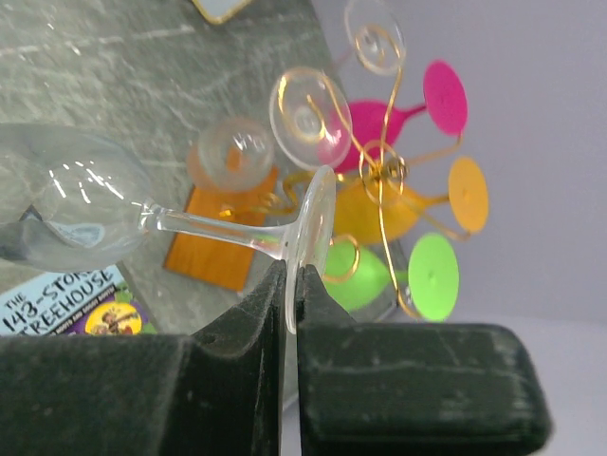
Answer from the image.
Depth of the spot at pixel <377, 165> from the viewer?
Answer:
It's about 13.0 inches away.
In this picture, how far from the camera is the spot at pixel <155, 152>?
Answer:
20.6 inches from the camera.
The spot at pixel <477, 279> is less than 14 inches from camera, true?
Answer:
no
What is the Euclidean distance between the spot at pixel <477, 279> and the spot at pixel <377, 165>?
Answer:
About 18.9 inches.
Tell me how far into the scene the spot at pixel <487, 59> sits, measured from the camera.
Answer:
The depth is 21.6 inches.
Which one is closer to the lens, the spot at pixel <121, 175> or the spot at pixel <391, 31>, in this image?
Answer:
The spot at pixel <121, 175> is nearer the lens.
How far is the spot at pixel <472, 143> from where the picture was taken?
Answer:
That's 24.2 inches.
Not the pixel distance, the real one: how far is the spot at pixel <155, 152> from the spot at pixel <391, 31>?
Answer:
Best guess: 14.0 inches.
